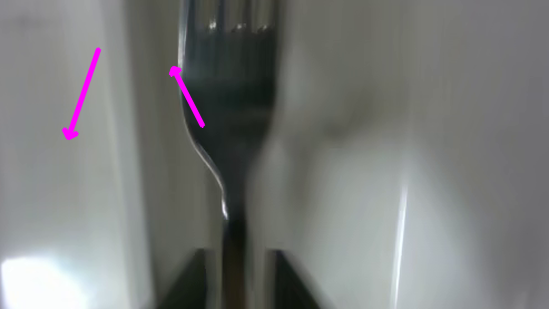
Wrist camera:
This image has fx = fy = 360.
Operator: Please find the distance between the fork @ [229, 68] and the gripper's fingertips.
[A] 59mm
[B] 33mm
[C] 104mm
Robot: A
